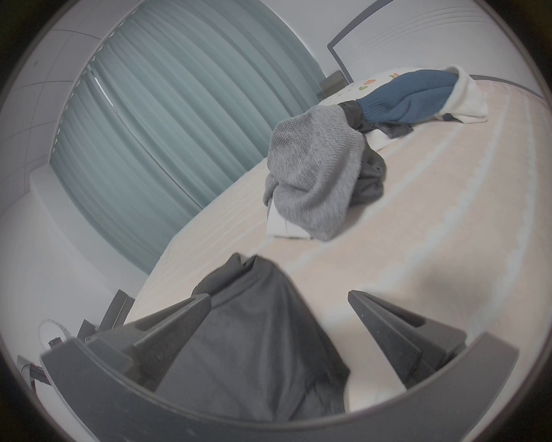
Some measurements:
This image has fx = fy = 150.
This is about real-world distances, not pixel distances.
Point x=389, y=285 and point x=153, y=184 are 1791 mm apart.
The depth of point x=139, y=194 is 1241 mm.
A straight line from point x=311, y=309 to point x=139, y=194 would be 1907 mm long.
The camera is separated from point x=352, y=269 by 127 mm.
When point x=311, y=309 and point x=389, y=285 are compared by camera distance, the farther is point x=311, y=309.
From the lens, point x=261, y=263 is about 197 mm away.
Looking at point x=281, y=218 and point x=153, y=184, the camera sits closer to point x=281, y=218.
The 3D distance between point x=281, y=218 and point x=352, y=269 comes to 112 mm.
